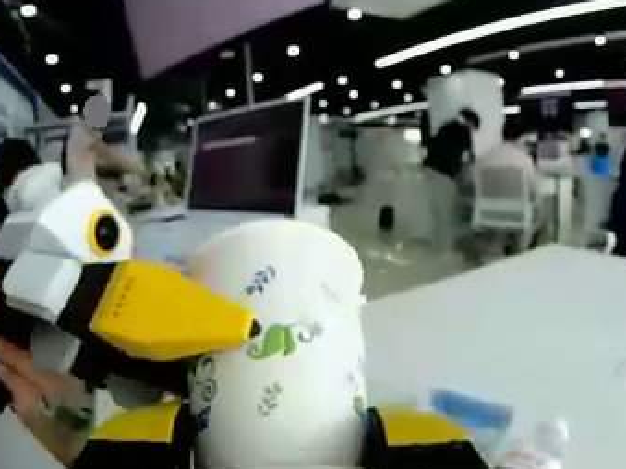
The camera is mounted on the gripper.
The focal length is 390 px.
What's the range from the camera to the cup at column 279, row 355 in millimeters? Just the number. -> 103
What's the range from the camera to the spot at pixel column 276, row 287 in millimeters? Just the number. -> 117
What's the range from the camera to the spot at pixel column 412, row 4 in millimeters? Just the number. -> 3133
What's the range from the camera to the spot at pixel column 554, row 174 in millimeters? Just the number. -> 2977
